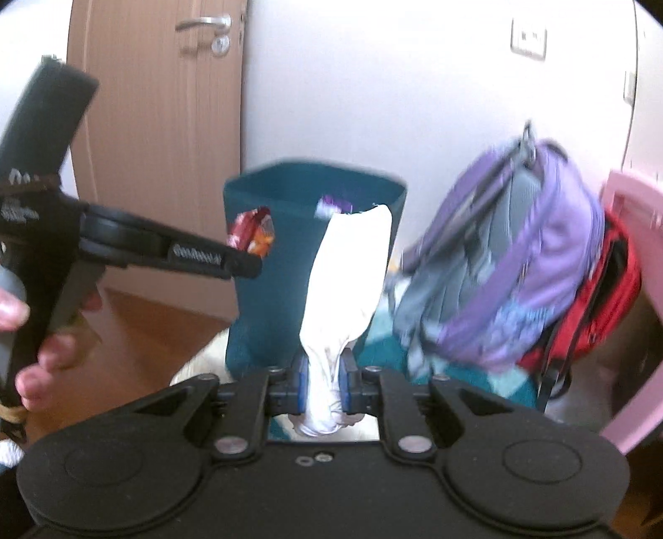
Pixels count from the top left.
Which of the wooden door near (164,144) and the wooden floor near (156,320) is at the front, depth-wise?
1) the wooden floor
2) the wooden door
2
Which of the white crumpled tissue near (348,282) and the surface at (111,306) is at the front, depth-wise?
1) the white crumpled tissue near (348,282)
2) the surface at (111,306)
1
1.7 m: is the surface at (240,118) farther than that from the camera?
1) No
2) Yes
1
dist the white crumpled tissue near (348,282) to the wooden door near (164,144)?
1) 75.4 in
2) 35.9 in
2
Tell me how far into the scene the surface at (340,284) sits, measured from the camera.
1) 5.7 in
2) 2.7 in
1
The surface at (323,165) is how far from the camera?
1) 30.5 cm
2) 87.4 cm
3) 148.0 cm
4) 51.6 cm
4
